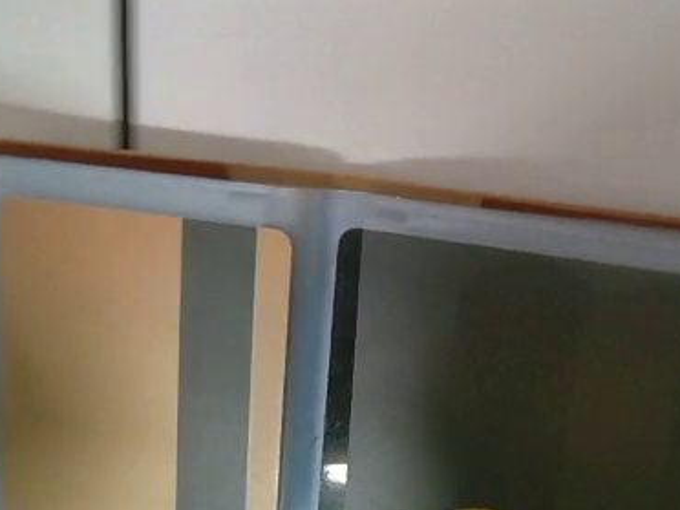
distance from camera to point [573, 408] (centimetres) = 9.7
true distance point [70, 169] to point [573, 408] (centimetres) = 8.9
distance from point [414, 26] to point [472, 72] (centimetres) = 1.2
